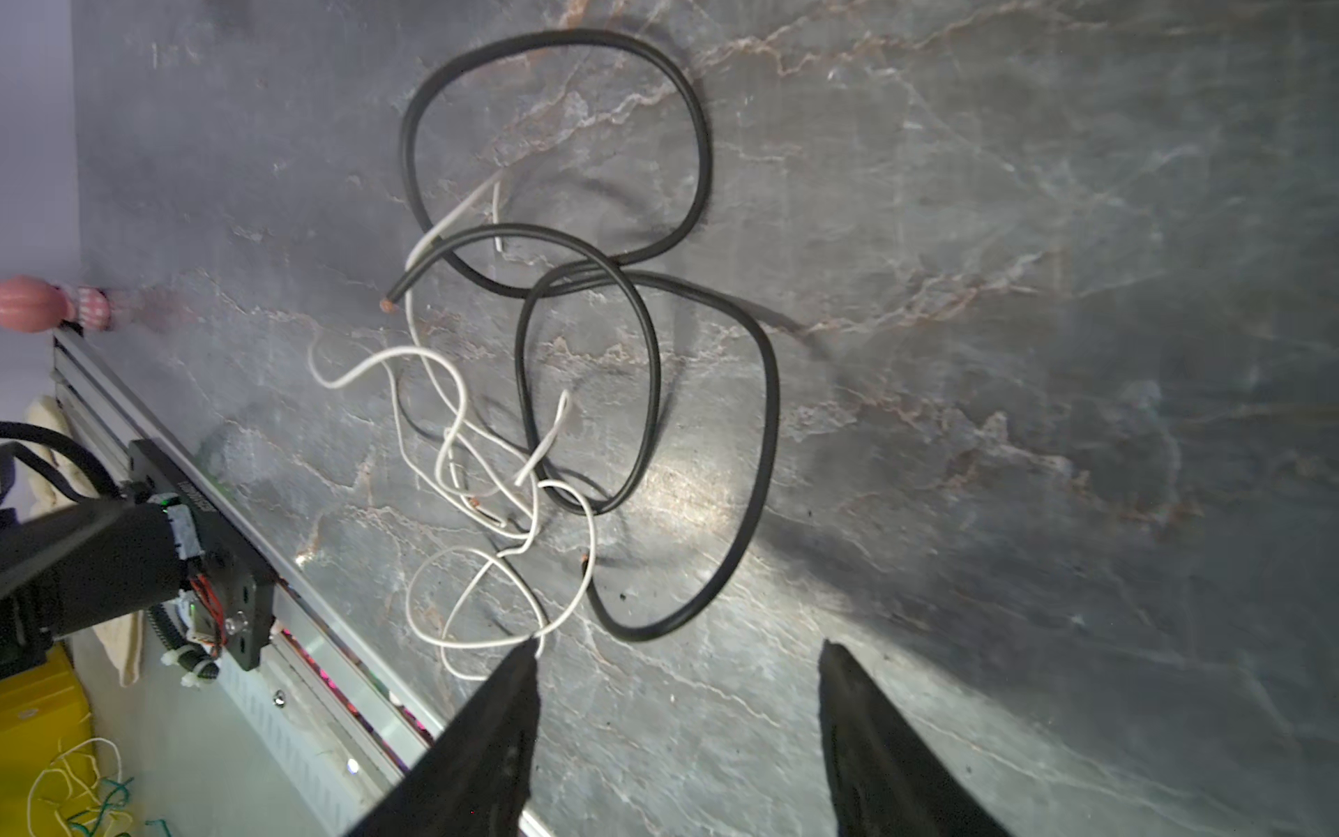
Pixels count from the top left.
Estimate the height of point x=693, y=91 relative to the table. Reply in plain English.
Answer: It's 0.0 cm up.
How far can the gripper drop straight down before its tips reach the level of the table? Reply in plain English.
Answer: I'd estimate 4.6 cm.
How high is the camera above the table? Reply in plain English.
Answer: The camera is at 12.4 cm.
